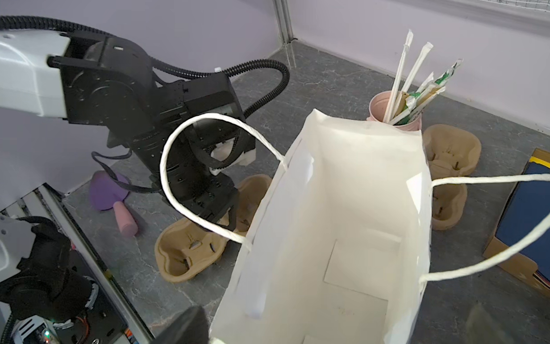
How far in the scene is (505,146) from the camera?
525 mm

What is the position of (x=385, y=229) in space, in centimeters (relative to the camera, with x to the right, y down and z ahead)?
(16.0, 7.7, 41.4)

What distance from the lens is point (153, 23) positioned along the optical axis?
29.46 inches

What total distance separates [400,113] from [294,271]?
27.4 centimetres

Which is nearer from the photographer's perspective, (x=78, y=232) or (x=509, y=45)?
(x=509, y=45)

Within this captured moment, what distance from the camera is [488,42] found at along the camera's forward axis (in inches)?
21.28

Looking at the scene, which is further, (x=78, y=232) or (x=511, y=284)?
(x=78, y=232)

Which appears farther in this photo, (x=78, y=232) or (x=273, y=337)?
(x=78, y=232)

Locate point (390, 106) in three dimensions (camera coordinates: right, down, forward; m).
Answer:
(0.219, -0.115, 0.528)

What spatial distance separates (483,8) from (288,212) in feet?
1.885

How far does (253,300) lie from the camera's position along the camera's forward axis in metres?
0.240

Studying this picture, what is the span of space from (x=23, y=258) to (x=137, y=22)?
50.1 centimetres

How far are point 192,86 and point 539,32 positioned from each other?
23.99 inches

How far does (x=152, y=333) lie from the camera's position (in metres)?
0.505

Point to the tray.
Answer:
(513, 263)

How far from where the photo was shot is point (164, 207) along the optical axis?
0.651 m

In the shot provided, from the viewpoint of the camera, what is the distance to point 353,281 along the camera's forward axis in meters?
0.457

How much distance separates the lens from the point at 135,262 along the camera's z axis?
0.588 m
